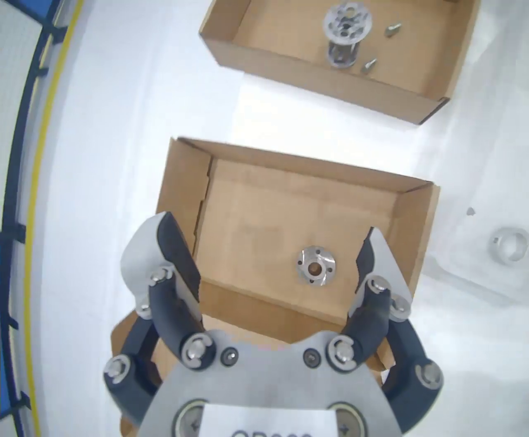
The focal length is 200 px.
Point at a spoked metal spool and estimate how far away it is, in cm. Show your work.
Position in the image: (344, 24)
Opposite edges: (325, 35), (367, 35)
Apparent span = 367 − 325 = 42 px
Physical span ≈ 4.8 cm
Depth = focal length × physical span ÷ apparent span = 200 × 4.8 ÷ 42 = 22.9 cm
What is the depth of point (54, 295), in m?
1.056
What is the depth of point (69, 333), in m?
1.036
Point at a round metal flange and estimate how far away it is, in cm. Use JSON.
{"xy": [317, 266], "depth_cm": 27.9}
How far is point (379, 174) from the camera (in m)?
0.221
